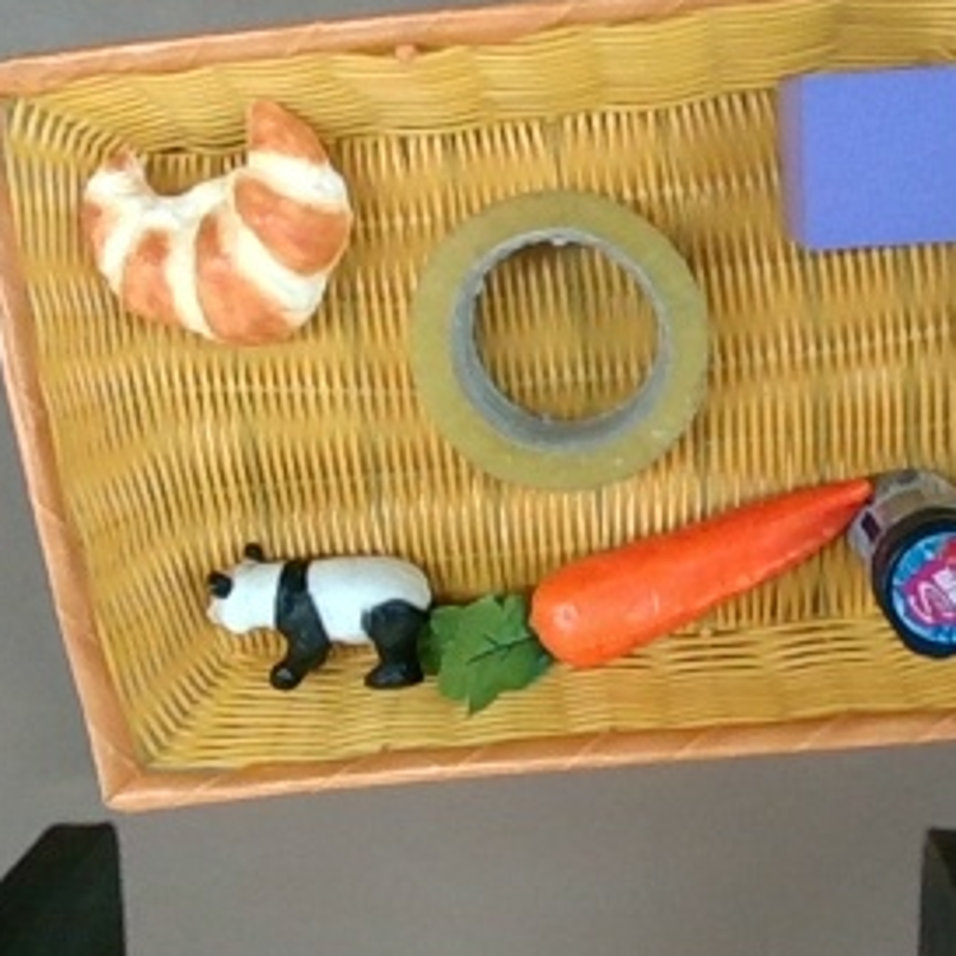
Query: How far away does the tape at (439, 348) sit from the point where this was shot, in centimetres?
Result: 49.8 centimetres
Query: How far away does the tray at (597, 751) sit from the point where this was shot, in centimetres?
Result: 50.7 centimetres
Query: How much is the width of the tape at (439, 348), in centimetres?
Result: 10.9 centimetres
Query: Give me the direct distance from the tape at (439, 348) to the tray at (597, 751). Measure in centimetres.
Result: 16.1 centimetres
